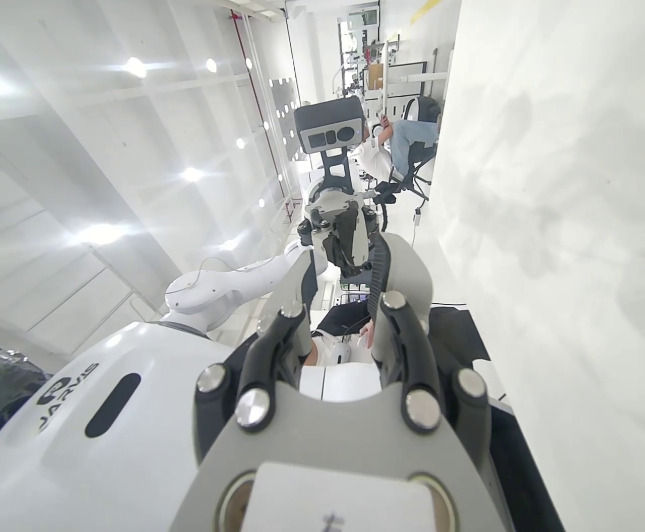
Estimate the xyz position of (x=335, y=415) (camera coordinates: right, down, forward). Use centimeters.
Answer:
(-0.2, 4.4, 5.9)

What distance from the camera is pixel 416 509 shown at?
44 millimetres

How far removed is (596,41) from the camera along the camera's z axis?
5.62 inches

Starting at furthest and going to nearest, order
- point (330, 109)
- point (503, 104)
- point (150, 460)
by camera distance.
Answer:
point (150, 460)
point (503, 104)
point (330, 109)

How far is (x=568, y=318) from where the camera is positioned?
0.165 metres

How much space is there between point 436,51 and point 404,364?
3651 mm

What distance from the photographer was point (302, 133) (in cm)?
21.4

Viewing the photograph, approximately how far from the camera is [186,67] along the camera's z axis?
3.776 metres

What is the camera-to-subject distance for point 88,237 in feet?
9.030

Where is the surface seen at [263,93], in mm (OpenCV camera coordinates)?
(-1817, -3619, 5208)

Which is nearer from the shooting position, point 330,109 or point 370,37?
point 330,109

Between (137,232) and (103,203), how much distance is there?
1.683ft

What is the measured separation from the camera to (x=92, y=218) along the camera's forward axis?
2.772m

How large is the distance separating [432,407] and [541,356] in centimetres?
20.5

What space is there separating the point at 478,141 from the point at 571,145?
0.499 feet

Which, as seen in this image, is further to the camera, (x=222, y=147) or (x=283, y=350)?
(x=222, y=147)

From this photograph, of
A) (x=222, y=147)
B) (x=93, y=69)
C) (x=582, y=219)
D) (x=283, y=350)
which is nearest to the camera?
(x=283, y=350)

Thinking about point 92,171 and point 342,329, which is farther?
point 92,171

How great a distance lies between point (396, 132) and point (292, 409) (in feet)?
8.394

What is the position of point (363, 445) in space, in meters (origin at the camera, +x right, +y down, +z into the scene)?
(0.005, 0.048, 0.055)

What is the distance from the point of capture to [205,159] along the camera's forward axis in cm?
404.9

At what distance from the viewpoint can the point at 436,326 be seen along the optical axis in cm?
86.3

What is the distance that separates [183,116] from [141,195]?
154.2cm
